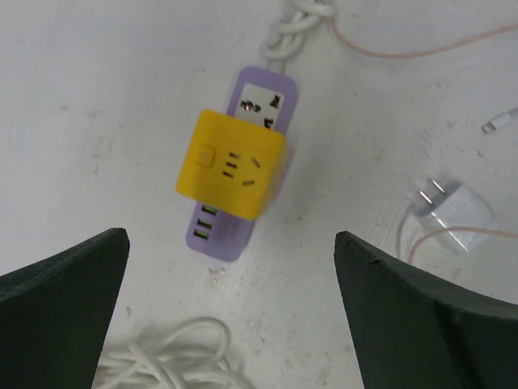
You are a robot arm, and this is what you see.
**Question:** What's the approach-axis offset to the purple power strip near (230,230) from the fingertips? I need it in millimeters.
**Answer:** 97mm

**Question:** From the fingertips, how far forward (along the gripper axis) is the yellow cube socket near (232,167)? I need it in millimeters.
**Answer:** 79mm

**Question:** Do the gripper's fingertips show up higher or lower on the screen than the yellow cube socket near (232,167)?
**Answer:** lower

